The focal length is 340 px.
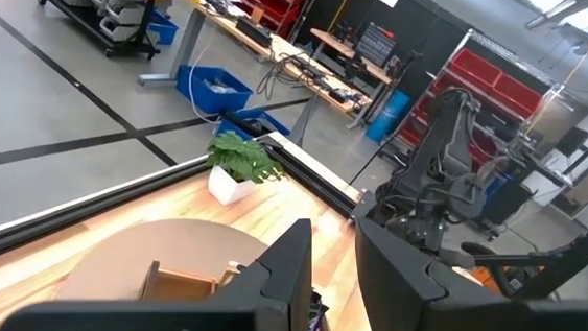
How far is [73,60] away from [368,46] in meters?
3.51

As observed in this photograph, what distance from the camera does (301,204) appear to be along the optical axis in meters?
0.81

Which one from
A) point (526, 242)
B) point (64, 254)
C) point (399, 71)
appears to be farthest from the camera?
point (399, 71)

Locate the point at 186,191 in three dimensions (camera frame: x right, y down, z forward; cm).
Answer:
(-20.3, 5.0, 64.2)

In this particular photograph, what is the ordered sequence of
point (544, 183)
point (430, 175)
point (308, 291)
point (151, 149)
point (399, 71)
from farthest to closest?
point (399, 71) → point (544, 183) → point (151, 149) → point (430, 175) → point (308, 291)

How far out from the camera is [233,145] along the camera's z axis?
24.08 inches

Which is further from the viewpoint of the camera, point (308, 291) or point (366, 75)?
point (366, 75)

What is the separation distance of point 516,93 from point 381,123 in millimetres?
1574

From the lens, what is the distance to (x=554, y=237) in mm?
4023

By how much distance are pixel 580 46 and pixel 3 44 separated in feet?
17.73

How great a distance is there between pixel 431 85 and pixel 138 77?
3.38 m

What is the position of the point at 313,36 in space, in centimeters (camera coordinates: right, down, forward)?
(27.5, -177.8, 469.8)

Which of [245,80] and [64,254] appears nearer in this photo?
[64,254]

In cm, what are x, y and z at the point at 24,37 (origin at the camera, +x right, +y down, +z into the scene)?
(-187.8, -89.4, 242.8)

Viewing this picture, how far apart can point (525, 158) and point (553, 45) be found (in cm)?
150.7

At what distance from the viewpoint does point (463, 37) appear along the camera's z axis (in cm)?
420.8

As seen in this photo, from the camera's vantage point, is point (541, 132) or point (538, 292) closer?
point (538, 292)

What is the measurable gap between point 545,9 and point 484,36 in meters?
0.67

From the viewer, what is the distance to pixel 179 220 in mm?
572

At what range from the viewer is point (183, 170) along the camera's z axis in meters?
0.67

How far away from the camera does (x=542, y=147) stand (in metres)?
3.54

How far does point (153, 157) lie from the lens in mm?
2066

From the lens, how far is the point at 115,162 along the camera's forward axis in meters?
1.88
